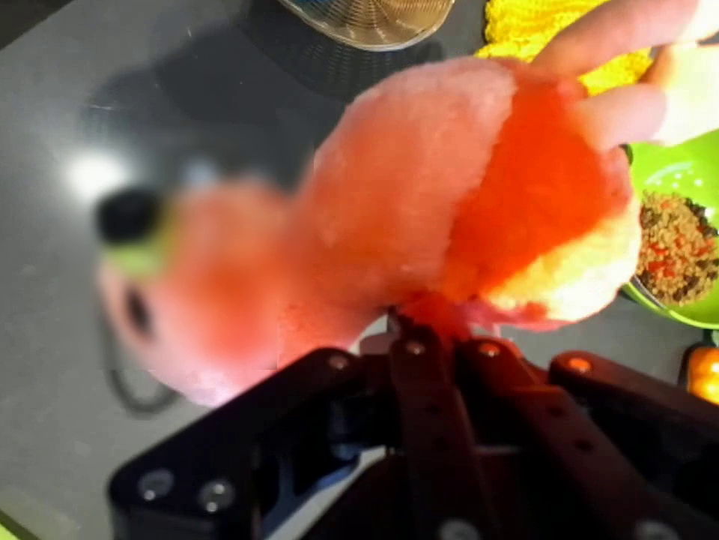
point (485, 454) camera range: 9.8 centimetres.
depth reading for point (279, 29): 54.1 centimetres.
less depth (point (204, 37) vs point (494, 197)): Point (494, 197).
point (451, 299) depth from viewpoint: 14.9 centimetres.
point (563, 228) depth value: 13.7 centimetres.
range point (563, 228) to point (494, 197): 1.8 centimetres.
